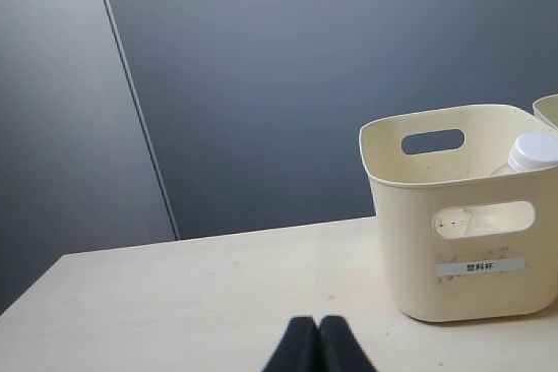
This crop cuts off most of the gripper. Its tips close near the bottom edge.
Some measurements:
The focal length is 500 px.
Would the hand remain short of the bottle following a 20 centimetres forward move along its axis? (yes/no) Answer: yes
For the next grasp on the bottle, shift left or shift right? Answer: right
